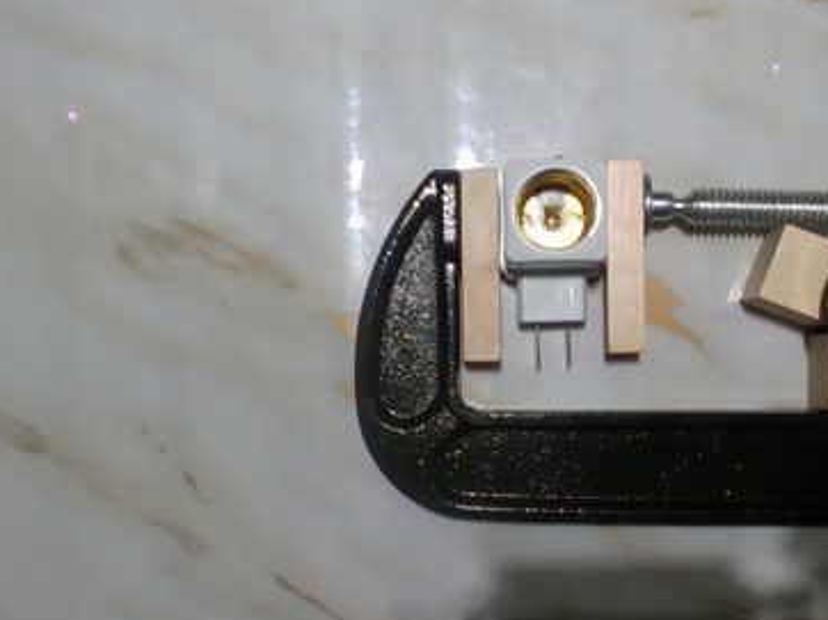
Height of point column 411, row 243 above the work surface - 16 mm
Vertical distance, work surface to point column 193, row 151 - 0 mm
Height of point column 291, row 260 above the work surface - 0 mm
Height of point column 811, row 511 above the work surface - 16 mm
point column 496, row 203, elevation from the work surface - 27 mm
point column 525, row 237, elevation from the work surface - 41 mm
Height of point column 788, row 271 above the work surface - 27 mm
